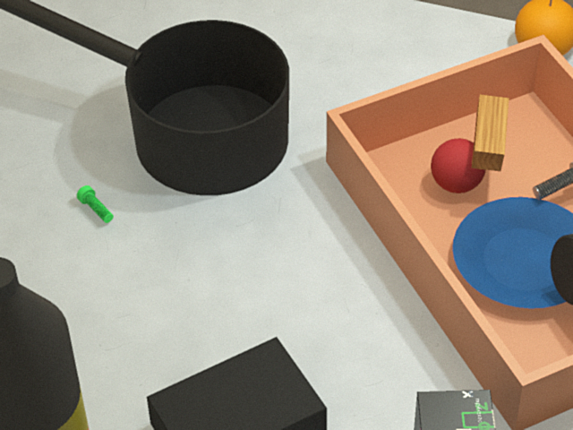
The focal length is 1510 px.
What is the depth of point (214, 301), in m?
1.480
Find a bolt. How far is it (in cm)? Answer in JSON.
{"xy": [554, 184], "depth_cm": 152.9}
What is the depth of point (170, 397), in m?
1.351
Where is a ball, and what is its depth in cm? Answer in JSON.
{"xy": [456, 167], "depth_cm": 152.5}
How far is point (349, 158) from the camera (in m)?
1.529
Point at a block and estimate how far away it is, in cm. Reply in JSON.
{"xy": [490, 133], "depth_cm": 151.2}
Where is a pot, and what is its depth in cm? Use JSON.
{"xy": [195, 97], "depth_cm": 166.4}
